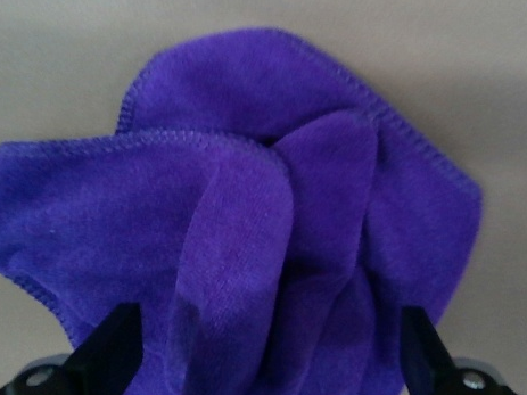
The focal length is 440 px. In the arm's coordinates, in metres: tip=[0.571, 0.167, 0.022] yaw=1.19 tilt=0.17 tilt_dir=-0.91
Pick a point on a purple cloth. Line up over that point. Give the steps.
Purple cloth: at (262, 204)
Going straight down, the gripper lands at: (275, 314)
Offset right in the image ≈ -0.003 m
Offset up in the image ≈ 0.045 m
Image right, in the arm's axes = (cos(yaw), sin(yaw)) = (cos(1.19), sin(1.19)) = (0.372, 0.928)
Image up, in the arm's axes = (-sin(yaw), cos(yaw)) = (-0.928, 0.372)
Move = offset right · image right + offset up · image up = -0.003 · (0.372, 0.928) + 0.045 · (-0.928, 0.372) = (-0.043, 0.014) m
Goal = tip + move = (0.571, 0.167) + (-0.043, 0.014) = (0.528, 0.181) m
Distance to move = √((-0.043)² + 0.014²) = 0.045 m
Already lined up (within 0.02 m)? 0.045 ≥ 0.02, so no
